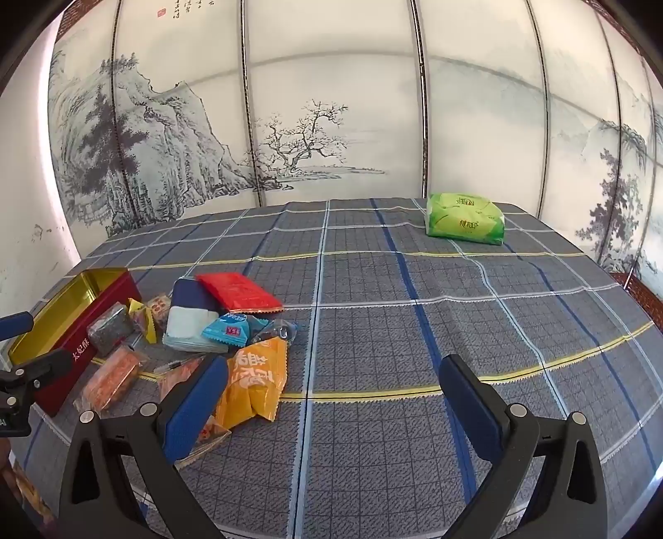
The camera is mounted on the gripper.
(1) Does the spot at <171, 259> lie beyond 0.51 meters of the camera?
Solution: Nope.
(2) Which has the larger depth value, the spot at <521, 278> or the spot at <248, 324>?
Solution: The spot at <521, 278>.
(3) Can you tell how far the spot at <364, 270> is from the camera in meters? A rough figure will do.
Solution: 0.32 meters.
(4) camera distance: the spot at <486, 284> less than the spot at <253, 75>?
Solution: Yep.
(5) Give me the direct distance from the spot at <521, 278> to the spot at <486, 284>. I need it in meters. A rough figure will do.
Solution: 0.07 meters.
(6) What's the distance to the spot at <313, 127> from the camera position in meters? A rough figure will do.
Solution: 0.61 meters.
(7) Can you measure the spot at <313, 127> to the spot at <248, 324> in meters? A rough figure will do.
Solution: 0.61 meters.
